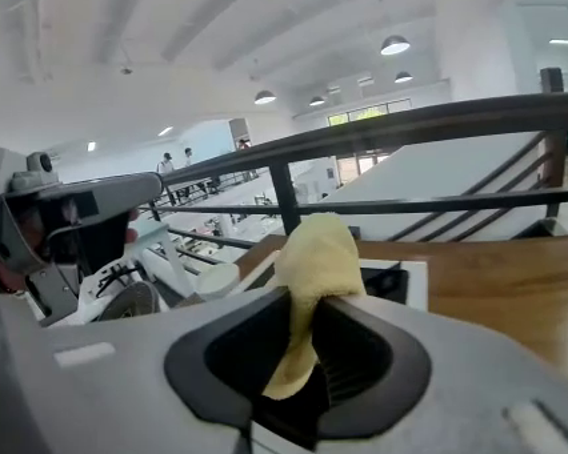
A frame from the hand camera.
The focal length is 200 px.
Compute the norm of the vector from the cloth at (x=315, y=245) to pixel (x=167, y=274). About 2.08 metres.
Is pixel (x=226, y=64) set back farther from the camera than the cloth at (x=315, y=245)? Yes.
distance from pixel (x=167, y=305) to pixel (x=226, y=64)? About 5.29 metres.
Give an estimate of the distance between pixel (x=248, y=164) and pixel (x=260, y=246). About 0.29 metres.
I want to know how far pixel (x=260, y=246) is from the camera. About 0.61 metres.
